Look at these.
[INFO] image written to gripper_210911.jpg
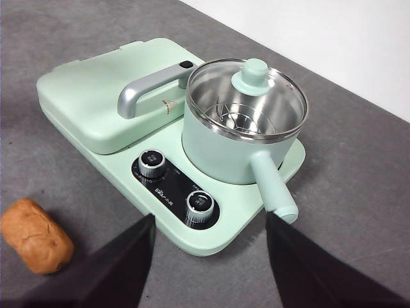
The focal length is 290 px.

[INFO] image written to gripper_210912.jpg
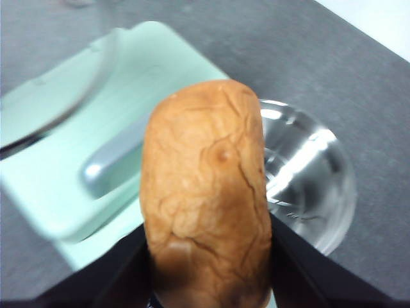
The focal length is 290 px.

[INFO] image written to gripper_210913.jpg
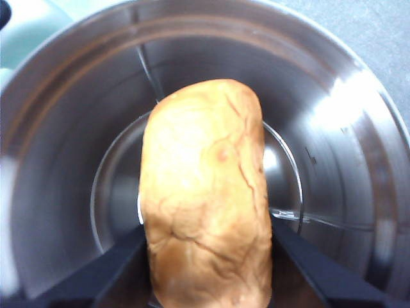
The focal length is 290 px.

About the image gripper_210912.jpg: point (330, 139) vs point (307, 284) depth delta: 184 millimetres
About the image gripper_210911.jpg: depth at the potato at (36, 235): 303 millimetres
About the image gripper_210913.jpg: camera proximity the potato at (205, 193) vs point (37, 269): the potato at (205, 193)
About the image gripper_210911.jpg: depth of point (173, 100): 420 millimetres
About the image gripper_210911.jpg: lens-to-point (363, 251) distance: 399 millimetres
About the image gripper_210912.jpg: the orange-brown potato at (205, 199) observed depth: 87 millimetres
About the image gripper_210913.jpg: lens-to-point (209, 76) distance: 133 millimetres
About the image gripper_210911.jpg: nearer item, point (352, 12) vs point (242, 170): point (242, 170)
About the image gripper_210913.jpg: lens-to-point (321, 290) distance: 69 millimetres
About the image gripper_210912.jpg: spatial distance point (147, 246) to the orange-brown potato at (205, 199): 27 millimetres
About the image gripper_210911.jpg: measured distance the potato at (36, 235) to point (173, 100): 238 millimetres
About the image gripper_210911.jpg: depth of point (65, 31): 663 millimetres
